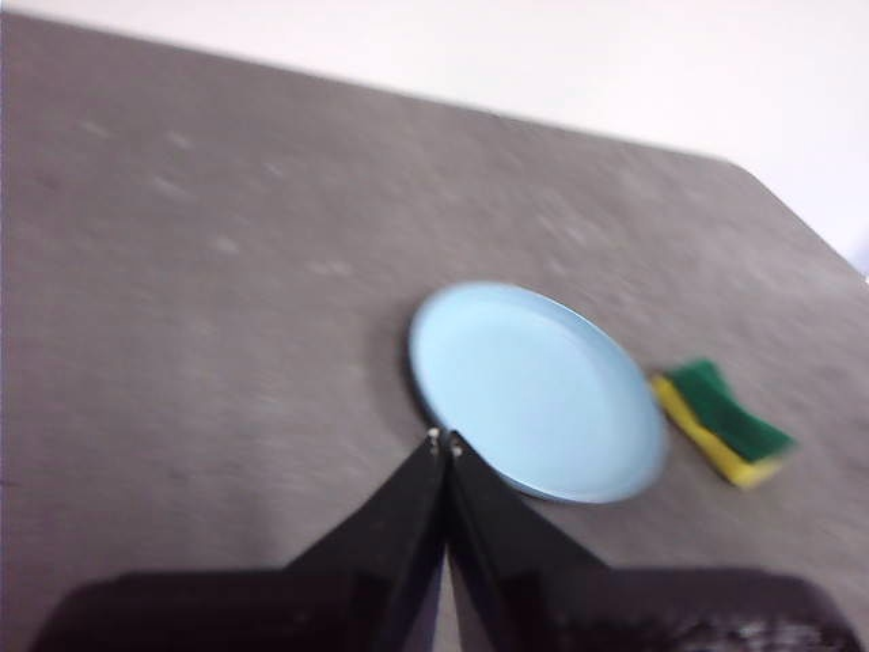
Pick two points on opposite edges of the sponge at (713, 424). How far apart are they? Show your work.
Physical size ≈ 4.8 cm
Edge pixels: (695, 443), (736, 400)
Apparent size = √((736 - 695)² + (443 - 400)²) = 59 px
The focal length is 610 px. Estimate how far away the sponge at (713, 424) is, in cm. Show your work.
Distance = focal length × physical size / apparent size = 610 × 4.8 / 59 = 49.6 cm
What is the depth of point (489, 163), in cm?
74.1
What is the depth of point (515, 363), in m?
0.481
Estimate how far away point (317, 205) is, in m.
0.544
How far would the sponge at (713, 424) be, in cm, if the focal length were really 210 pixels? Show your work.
Distance = focal length × physical size / apparent size = 210 × 4.8 / 59 = 17.1 cm
